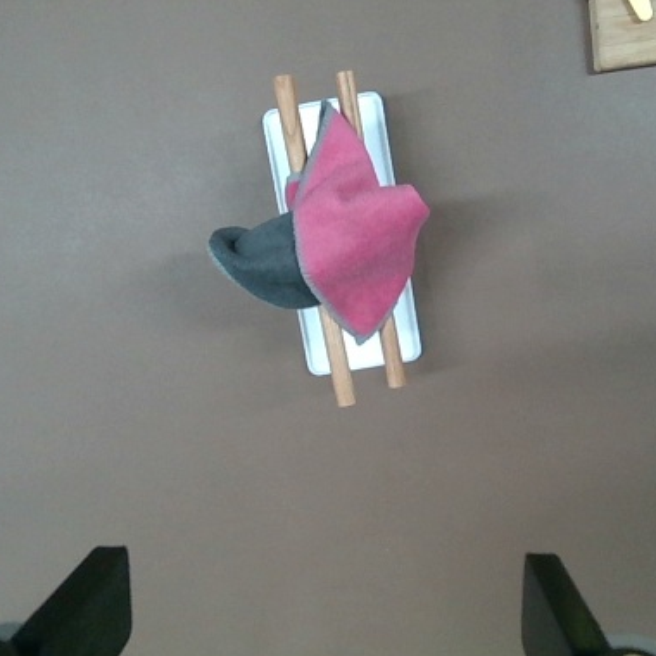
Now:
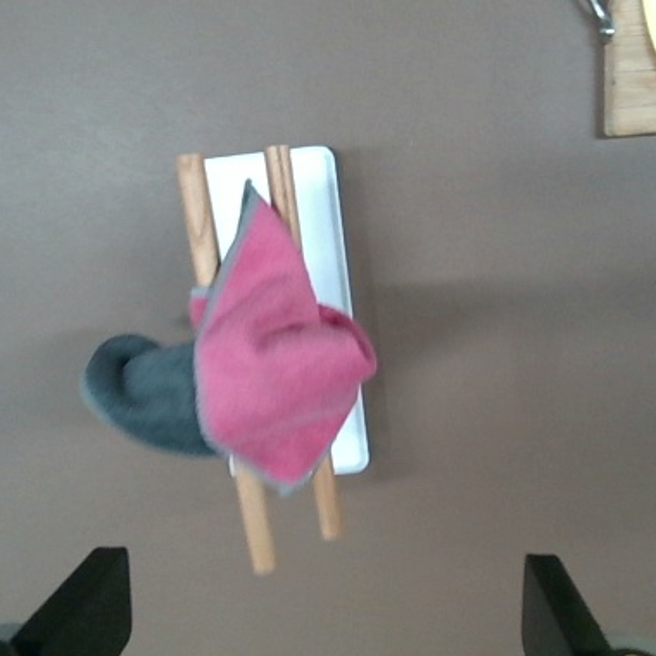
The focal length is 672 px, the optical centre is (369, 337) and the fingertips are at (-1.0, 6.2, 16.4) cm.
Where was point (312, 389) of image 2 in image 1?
[384, 227]
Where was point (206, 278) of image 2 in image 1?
[297, 167]
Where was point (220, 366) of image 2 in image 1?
[314, 219]
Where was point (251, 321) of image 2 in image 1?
[334, 189]
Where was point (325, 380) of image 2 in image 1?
[393, 218]
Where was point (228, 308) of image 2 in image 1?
[316, 183]
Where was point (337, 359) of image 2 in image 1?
[402, 201]
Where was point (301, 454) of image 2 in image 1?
[372, 309]
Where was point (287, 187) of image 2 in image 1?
[353, 102]
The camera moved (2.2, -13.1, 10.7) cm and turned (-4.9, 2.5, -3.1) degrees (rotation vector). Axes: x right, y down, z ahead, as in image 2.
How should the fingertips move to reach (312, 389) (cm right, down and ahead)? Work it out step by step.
Match in image 1: (384, 227)
Lens distortion: small
Without the rotation = (384, 227) rotated by (4.9, -2.5, 3.1) degrees = (362, 167)
Parallax in y = 167 − 389 = -222 px
Pixels from centre = 167 − 337 = -170 px
Depth = (focal length × move down − pixels from centre × move ahead) / parallax = (672 × (-13.1) − (-170) × 10.7) / (-222) = (-8803.2 − (-1819)) / (-222) = -6984.2 / (-222) = 31.5 cm
Right of the camera = (x − centre x) × depth / focal length = (312 − 369) × 31.5 / 672 = -2.7 cm
Down from the camera = (y − centre y) × depth / focal length = (389 − 337) × 31.5 / 672 = 2.4 cm
Offset = (right, down, depth) − fingertips = (-2.7, 2.4, 31.5) − (-1.0, 6.2, 16.4) = (-1.7, -3.8, 15.1) cm
Between the fingers? no
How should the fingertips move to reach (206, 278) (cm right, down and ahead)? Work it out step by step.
Match in image 1: (297, 167)
Lens distortion: small
Without the rotation = (297, 167) rotated by (4.9, -2.5, 3.1) degrees = (276, 99)
Parallax in y = 99 − 278 = -179 px
Pixels from centre = 99 − 337 = -238 px
Depth = (focal length × move down − pixels from centre × move ahead) / parallax = (672 × (-13.1) − (-238) × 10.7) / (-179) = (-8803.2 − (-2546.6)) / (-179) = -6256.6 / (-179) = 35.0 cm
Right of the camera = (x − centre x) × depth / focal length = (206 − 369) × 35.0 / 672 = -8.5 cm
Down from the camera = (y − centre y) × depth / focal length = (278 − 337) × 35.0 / 672 = -3.1 cm
Offset = (right, down, depth) − fingertips = (-8.5, -3.1, 35.0) − (-1.0, 6.2, 16.4) = (-7.5, -9.3, 18.6) cm
Between the fingers? no
